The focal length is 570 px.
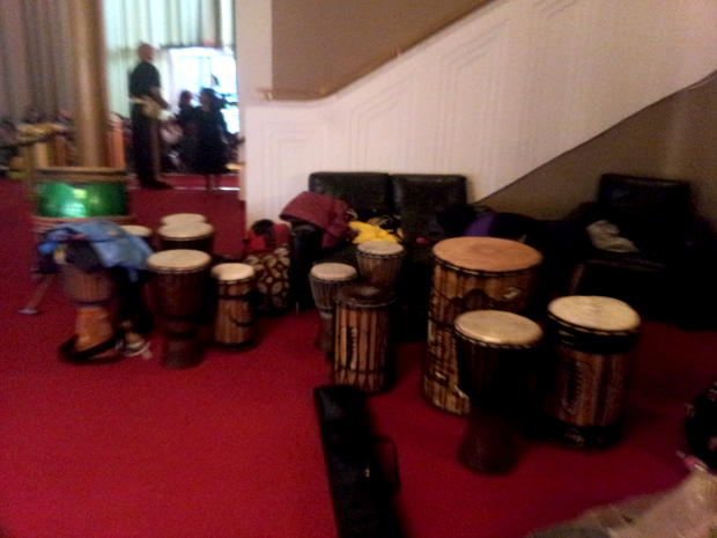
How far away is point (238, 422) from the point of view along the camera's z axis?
253 cm

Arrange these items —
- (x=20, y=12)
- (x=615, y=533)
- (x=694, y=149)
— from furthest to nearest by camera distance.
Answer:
1. (x=20, y=12)
2. (x=694, y=149)
3. (x=615, y=533)

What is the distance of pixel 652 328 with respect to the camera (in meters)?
3.76

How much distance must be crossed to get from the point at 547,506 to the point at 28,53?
10.5 metres

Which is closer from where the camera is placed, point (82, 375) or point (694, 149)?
point (82, 375)

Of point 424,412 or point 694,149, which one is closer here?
point 424,412

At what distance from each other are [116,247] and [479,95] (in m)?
2.89

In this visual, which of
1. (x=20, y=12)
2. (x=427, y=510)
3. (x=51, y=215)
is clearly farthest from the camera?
(x=20, y=12)

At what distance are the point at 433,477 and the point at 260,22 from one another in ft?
15.5

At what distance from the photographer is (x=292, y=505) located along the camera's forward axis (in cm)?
204

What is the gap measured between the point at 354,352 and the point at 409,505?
0.84m

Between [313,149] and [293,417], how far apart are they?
242 cm

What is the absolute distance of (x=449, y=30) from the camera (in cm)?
428

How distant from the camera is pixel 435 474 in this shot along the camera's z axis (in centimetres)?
224

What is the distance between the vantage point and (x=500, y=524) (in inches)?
78.2

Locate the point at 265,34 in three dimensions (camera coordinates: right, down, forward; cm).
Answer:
(-90, -227, 554)

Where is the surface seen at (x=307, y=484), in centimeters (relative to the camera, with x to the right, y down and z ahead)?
(-19, 81, 215)

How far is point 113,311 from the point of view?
3.12 metres

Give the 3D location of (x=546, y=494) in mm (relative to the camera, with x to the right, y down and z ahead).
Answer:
(703, 844, 2146)

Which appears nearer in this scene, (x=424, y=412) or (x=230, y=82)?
(x=424, y=412)

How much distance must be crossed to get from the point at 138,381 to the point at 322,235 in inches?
57.6

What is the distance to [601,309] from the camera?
2432 mm

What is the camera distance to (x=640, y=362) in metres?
3.26
